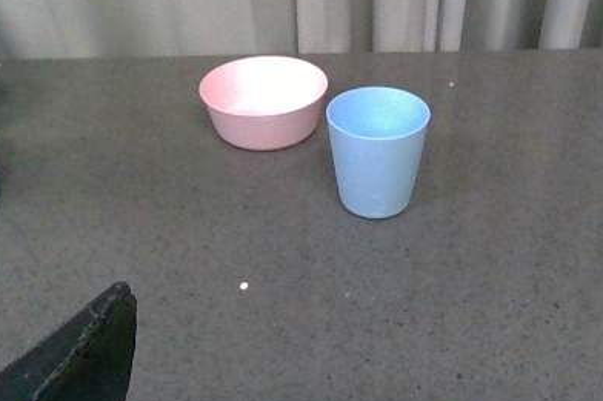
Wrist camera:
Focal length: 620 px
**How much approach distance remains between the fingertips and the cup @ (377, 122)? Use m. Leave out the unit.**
0.366

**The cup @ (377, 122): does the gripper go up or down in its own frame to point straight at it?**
down

